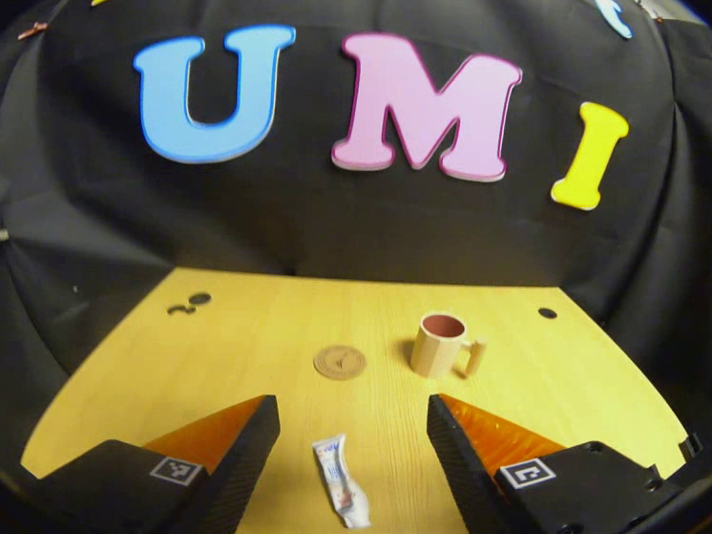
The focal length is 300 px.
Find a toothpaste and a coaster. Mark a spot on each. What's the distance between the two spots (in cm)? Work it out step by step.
Toothpaste: pixel (341, 492), depth ≈ 26.4 cm
Coaster: pixel (339, 361), depth ≈ 50.0 cm
Gap in the image plane ≈ 11.6 cm
Depth gap = 50.0 − 26.4 = 23.6 cm
Straight-line distance = √(gap in the image plane² + depth gap²) = √(11.6² + 23.6²) = 26.3 cm
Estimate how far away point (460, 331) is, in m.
0.46
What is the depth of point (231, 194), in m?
0.57
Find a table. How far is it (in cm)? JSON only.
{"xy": [205, 362], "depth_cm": 45.2}
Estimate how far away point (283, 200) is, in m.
0.59
